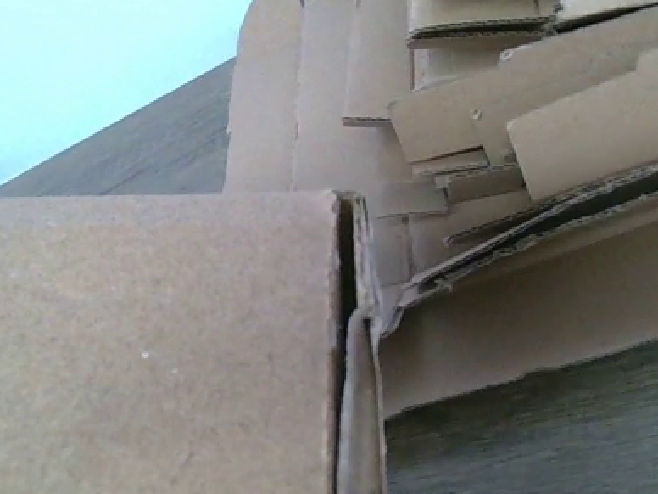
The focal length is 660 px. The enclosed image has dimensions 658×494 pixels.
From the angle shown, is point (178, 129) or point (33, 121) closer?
point (178, 129)

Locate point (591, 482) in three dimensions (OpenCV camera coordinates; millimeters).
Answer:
(77, 69, 188)

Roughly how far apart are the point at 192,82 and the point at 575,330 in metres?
0.384

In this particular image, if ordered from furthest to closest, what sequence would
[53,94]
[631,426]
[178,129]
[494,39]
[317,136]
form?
[53,94]
[178,129]
[317,136]
[494,39]
[631,426]

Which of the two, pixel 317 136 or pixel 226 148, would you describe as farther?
pixel 226 148

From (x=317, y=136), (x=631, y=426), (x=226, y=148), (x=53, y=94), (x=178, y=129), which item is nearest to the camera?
(x=631, y=426)

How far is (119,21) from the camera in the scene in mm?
514

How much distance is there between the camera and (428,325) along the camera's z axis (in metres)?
0.240

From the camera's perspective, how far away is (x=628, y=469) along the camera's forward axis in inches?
7.29

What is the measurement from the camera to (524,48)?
20.6 centimetres

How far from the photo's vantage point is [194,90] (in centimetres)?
50.1

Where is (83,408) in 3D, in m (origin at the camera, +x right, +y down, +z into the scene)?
(-0.026, 0.017, 0.070)

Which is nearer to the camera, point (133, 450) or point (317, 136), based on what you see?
point (133, 450)

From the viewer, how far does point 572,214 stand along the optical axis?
0.197 m

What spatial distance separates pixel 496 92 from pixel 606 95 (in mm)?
36

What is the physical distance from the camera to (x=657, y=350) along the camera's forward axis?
0.665 feet

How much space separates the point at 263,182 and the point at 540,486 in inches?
8.95

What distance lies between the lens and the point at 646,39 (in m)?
0.197

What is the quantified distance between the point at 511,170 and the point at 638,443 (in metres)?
0.099

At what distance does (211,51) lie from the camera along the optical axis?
534 millimetres

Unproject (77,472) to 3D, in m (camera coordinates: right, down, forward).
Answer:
(-0.025, 0.023, 0.065)

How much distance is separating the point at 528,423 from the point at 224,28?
0.408 meters

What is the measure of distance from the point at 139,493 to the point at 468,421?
175 millimetres
